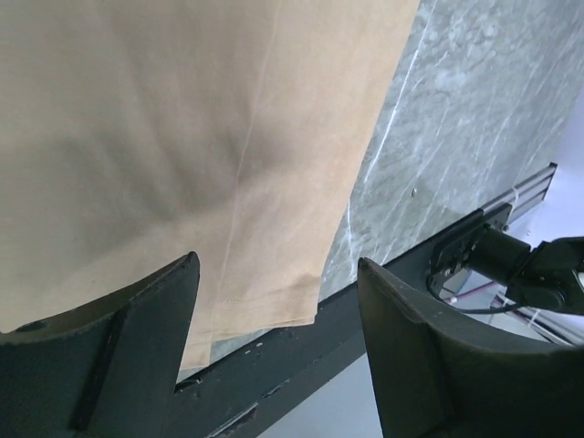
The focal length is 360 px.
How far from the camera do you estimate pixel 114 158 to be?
153 millimetres

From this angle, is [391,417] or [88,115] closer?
[391,417]

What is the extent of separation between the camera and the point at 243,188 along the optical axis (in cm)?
20.4

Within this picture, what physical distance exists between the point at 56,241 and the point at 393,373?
14.4cm

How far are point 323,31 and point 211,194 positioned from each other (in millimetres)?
108

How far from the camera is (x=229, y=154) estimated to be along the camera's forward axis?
0.620 ft

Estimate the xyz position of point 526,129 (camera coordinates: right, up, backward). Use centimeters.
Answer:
(30.8, 12.0, -46.0)

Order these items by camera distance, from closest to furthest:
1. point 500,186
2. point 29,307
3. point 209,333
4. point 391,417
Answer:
point 391,417
point 29,307
point 209,333
point 500,186

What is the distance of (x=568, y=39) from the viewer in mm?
423

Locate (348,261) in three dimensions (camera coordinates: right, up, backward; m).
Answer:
(0.050, -0.035, -0.311)

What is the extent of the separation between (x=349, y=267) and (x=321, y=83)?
0.167 metres

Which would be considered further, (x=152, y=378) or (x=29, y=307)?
(x=29, y=307)

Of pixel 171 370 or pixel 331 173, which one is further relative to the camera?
pixel 331 173

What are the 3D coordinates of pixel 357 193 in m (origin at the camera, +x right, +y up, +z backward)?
(0.052, 0.021, -0.278)

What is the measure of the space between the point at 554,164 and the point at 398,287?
2.267ft

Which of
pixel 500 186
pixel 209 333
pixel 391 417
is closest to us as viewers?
pixel 391 417

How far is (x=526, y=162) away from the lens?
51.8 cm

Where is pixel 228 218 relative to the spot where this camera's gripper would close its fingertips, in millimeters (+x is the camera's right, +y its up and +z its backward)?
(-30, 19, -57)

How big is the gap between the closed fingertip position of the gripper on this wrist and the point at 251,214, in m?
0.073

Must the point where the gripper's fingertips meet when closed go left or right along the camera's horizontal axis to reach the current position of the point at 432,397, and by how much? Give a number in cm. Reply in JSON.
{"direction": "right", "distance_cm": 3.4}

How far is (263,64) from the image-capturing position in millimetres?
179

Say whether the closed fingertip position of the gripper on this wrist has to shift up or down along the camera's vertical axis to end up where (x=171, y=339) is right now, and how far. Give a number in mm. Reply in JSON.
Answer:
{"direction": "down", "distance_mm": 21}

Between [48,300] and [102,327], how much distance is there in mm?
109

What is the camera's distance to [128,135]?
5.99 inches

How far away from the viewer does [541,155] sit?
0.553 meters

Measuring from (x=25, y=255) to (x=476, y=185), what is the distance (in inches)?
17.42

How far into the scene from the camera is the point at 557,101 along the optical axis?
495mm
